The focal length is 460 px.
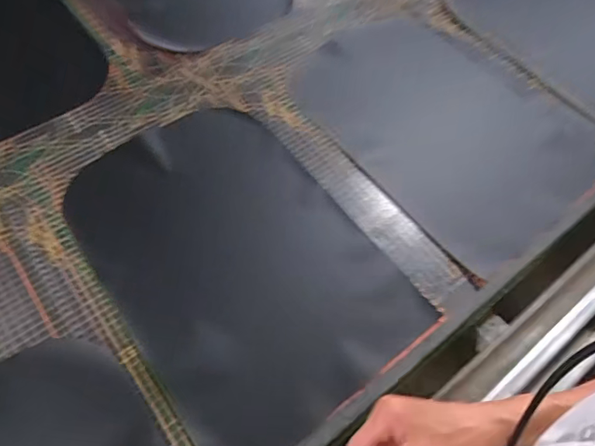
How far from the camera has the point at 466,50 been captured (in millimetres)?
806

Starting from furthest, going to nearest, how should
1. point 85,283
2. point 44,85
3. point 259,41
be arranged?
point 44,85
point 259,41
point 85,283

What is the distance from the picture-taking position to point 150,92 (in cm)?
73.4

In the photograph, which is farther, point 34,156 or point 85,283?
point 34,156

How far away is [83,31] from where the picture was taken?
80.6 cm

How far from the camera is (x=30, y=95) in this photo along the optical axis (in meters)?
0.910

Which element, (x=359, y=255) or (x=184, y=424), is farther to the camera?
(x=359, y=255)

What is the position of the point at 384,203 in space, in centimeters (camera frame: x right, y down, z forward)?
(12.2, -2.8, 66.0)

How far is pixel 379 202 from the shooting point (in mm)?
661

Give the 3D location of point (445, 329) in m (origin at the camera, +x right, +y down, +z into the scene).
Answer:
(0.182, 0.131, 0.579)

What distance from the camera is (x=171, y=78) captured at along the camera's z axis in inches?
29.71

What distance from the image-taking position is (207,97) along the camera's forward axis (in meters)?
0.737

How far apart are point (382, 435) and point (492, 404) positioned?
0.096 meters

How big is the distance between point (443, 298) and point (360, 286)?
10.5 cm

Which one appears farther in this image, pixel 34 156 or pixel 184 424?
pixel 34 156

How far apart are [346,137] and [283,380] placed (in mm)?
365

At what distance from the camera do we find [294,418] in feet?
1.714

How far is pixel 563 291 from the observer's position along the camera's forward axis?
0.615 meters

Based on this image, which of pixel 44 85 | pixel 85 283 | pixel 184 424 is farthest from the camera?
pixel 44 85

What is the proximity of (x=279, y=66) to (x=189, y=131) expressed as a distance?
192mm

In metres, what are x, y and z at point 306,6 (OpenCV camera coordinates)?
(0.016, -0.388, 0.824)

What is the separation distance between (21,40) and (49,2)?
9.5 cm

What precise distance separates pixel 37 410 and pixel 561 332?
59.8 centimetres
